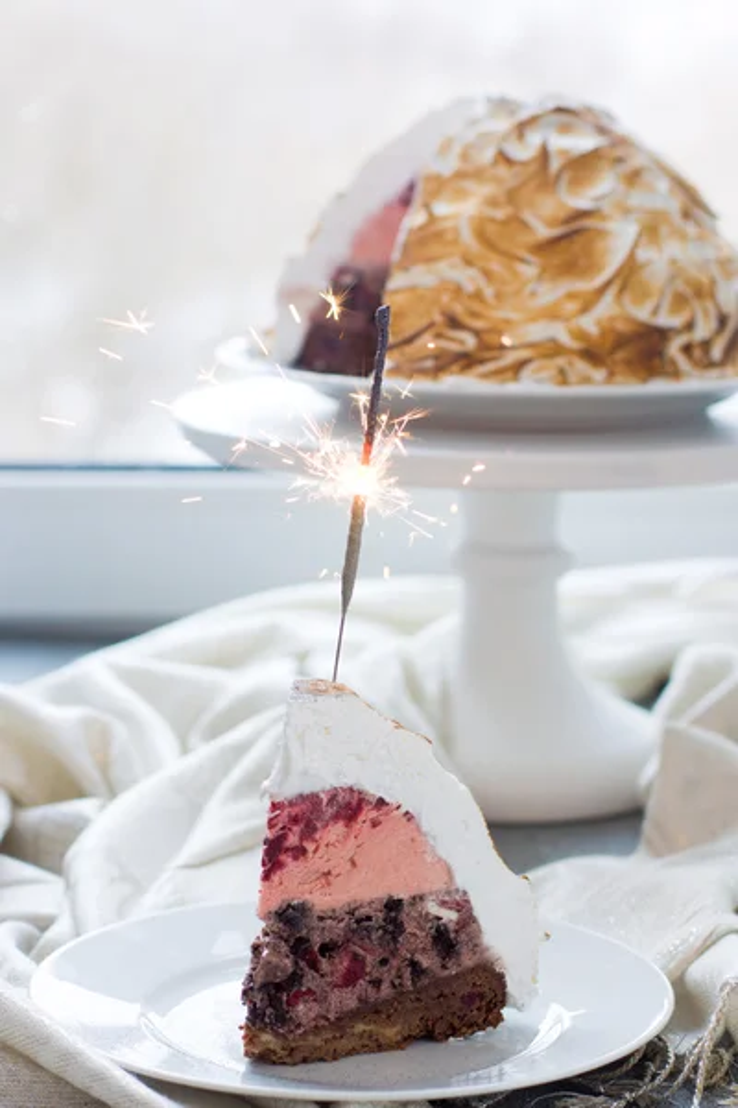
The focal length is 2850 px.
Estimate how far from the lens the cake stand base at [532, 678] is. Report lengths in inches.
47.4 in
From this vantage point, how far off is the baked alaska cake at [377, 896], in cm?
89.4 cm
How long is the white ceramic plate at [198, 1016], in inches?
7.7 in
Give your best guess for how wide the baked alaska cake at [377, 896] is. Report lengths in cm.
8.3 cm
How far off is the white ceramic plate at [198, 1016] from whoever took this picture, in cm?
89.6 cm
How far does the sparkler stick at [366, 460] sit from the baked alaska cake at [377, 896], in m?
0.137 m
